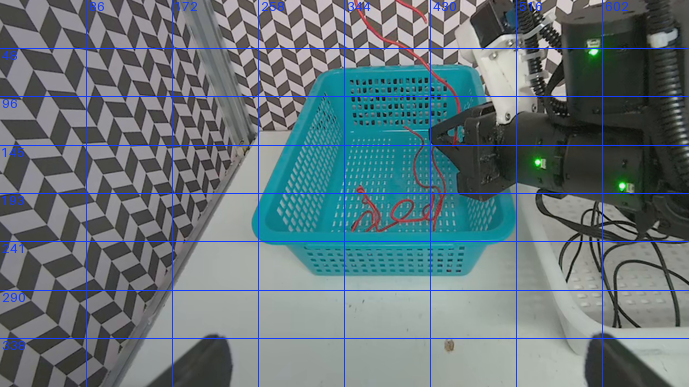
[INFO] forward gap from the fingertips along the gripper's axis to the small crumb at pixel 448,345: 0.184 meters
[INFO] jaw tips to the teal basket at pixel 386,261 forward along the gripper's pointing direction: 0.243 meters
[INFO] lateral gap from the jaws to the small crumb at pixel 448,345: 0.055 meters to the right
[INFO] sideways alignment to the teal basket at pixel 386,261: 0.008 meters to the left
